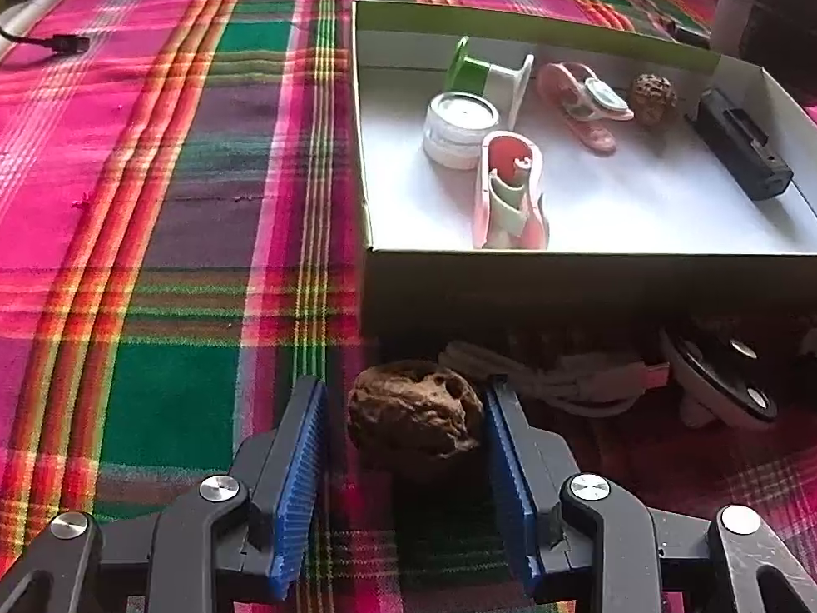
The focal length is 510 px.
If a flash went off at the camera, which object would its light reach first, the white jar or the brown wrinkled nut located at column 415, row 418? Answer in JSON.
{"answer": "the brown wrinkled nut"}
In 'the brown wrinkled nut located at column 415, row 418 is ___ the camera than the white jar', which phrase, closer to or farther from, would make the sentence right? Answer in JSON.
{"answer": "closer to"}
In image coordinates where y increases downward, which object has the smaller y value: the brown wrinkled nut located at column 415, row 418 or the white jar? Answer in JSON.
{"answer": "the white jar"}
